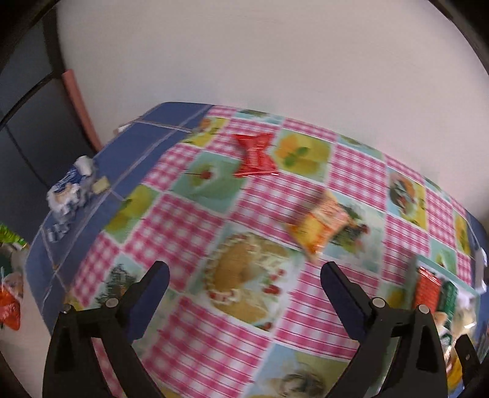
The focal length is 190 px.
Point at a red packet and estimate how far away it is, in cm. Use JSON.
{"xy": [255, 153], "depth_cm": 29.1}
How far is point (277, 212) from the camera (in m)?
0.277
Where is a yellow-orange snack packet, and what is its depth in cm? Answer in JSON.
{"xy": [321, 225], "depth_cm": 22.3}
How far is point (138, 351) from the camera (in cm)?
16.4
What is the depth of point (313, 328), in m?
0.185
